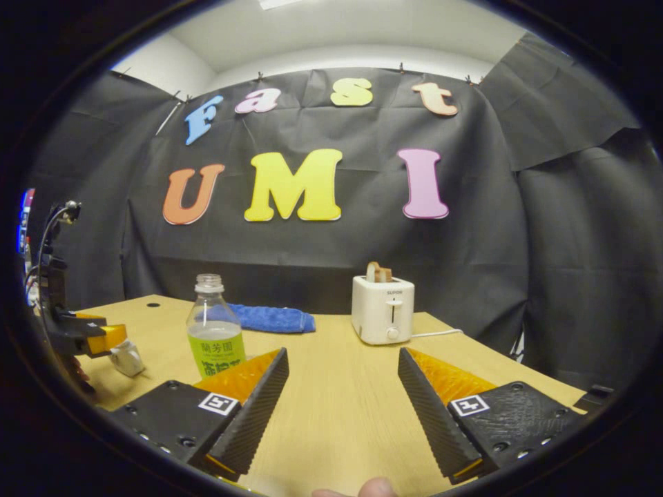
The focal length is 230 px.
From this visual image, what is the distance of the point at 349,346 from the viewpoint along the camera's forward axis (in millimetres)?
456

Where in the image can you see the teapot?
(126, 359)

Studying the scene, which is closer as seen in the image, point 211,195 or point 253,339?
point 253,339

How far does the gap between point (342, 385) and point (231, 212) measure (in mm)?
725

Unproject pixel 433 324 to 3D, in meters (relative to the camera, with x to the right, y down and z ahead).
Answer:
(0.301, 0.248, 0.588)

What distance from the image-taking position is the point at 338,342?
0.478 meters

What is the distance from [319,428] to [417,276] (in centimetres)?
63.0

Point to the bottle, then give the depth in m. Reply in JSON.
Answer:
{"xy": [215, 335], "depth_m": 0.177}

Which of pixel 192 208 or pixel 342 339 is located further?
pixel 192 208

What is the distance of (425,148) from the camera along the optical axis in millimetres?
727

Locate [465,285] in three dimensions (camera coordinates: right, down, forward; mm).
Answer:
(469, 137, 690)

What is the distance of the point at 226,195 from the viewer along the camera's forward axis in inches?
30.50

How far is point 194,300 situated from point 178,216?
38.7 centimetres

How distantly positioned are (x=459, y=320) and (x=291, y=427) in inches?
28.47

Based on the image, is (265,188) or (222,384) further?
(265,188)

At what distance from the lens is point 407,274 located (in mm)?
717

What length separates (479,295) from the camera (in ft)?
2.226

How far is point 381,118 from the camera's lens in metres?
0.766

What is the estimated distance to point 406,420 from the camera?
18.7 centimetres
